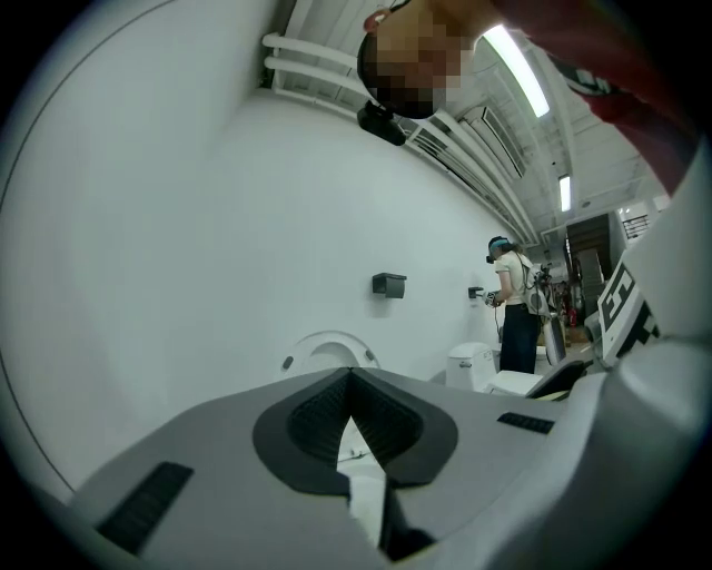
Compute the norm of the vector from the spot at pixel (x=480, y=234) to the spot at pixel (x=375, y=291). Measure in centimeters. 187.6
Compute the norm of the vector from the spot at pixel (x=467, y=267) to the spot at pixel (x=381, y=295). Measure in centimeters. 115.4
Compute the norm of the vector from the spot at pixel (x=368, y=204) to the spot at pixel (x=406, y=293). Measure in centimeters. 63.6
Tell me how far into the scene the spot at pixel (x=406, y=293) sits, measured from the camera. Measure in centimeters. 106.2
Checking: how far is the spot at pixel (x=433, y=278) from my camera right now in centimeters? 121.3
